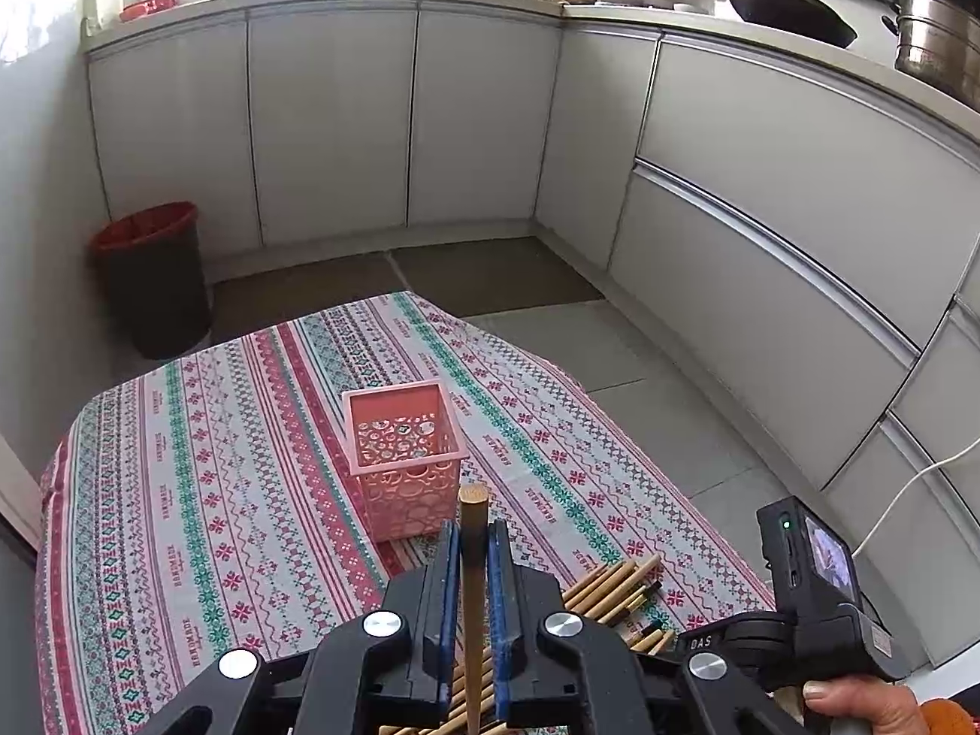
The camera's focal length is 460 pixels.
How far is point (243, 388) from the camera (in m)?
0.46
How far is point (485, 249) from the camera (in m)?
1.33
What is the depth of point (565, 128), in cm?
107.0
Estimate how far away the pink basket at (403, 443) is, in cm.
36.3
